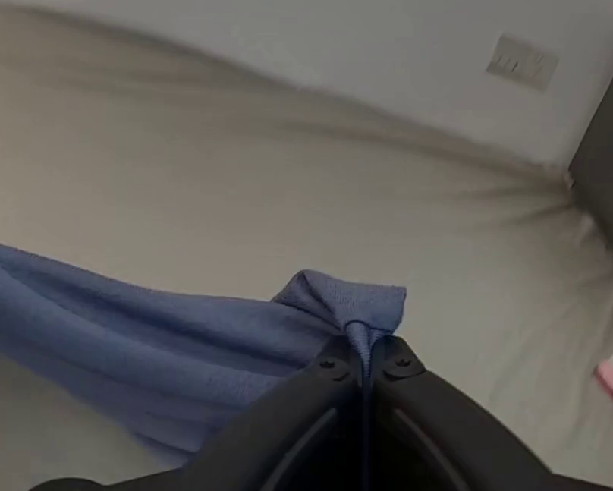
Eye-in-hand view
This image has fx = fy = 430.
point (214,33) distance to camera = 100.4 cm
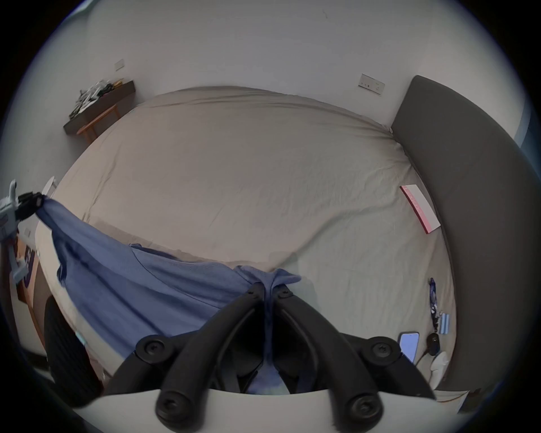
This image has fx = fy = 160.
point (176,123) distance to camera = 57.9 cm
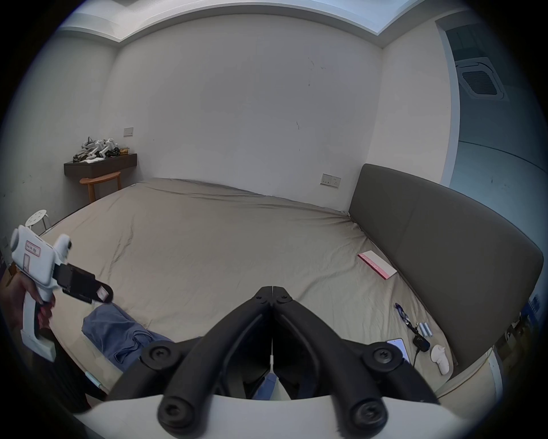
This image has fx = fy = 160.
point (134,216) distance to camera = 67.4 cm
